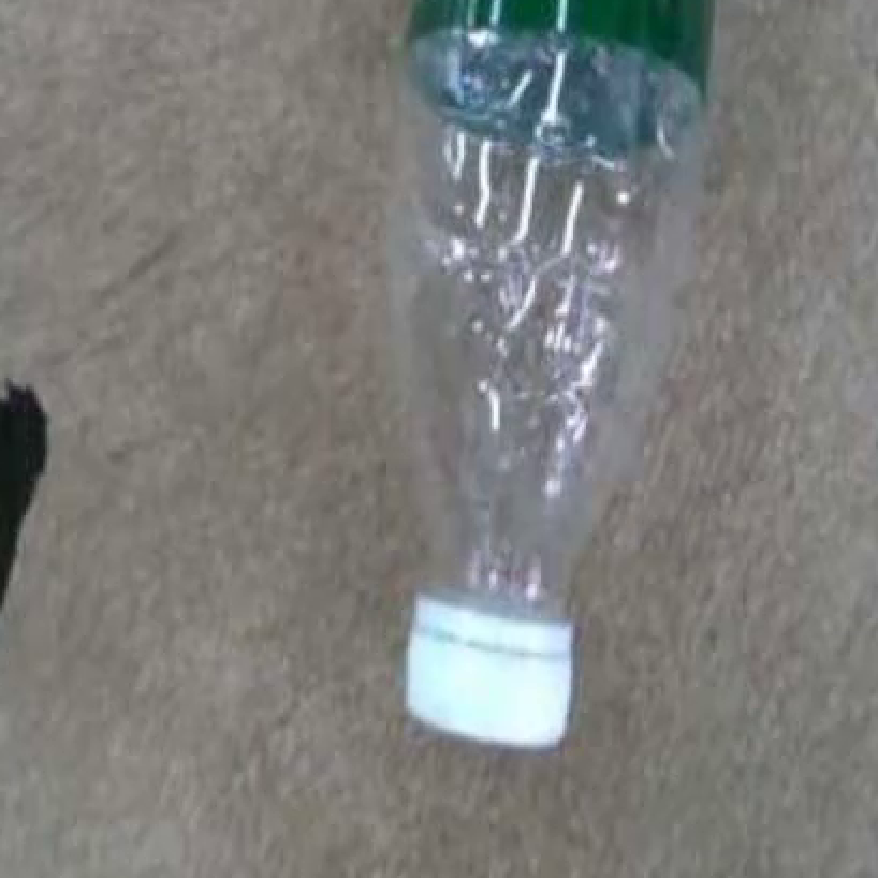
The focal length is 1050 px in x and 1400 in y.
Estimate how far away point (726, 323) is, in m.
0.218
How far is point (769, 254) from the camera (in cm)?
21.8
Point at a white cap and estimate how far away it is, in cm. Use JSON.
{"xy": [490, 679], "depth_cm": 18.5}
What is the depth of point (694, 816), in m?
0.212
